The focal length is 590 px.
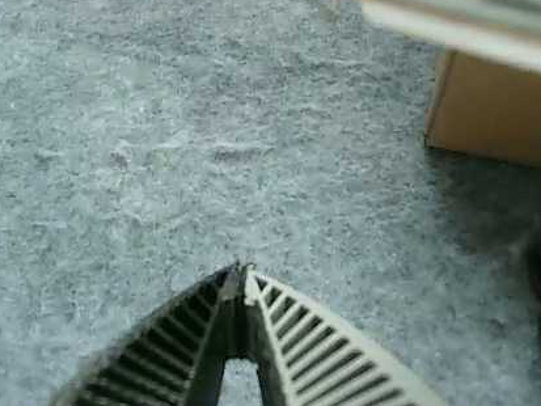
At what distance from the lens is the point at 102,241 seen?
0.186 metres

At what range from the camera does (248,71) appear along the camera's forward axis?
0.669 feet

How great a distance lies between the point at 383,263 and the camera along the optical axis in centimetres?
17.3

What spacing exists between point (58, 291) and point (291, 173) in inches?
3.15

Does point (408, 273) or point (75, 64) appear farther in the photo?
point (75, 64)

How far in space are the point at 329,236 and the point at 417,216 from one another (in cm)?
2.7

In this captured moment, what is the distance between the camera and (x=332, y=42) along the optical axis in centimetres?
20.5

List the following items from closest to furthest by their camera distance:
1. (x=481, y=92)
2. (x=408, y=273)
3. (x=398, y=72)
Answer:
(x=481, y=92), (x=408, y=273), (x=398, y=72)

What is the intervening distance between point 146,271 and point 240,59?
8.0cm

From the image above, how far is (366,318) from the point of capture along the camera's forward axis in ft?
0.548

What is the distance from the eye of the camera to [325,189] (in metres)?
0.184

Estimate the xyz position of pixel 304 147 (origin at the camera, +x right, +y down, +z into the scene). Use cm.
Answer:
(1.1, -1.8, 19.0)

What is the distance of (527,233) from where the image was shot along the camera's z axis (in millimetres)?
171

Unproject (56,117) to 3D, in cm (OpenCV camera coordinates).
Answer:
(-7.4, -3.0, 20.6)

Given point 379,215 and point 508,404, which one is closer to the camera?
point 508,404

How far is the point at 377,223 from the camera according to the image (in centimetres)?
17.7

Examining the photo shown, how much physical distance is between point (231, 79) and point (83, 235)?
7.2 centimetres

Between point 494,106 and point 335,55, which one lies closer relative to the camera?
point 494,106

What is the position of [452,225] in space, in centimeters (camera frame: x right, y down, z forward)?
(5.4, 0.7, 17.5)

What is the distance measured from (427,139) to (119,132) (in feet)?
0.333

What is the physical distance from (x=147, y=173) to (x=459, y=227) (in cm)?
9.9

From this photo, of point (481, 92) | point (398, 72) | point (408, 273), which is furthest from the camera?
point (398, 72)

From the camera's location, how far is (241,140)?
0.194 metres
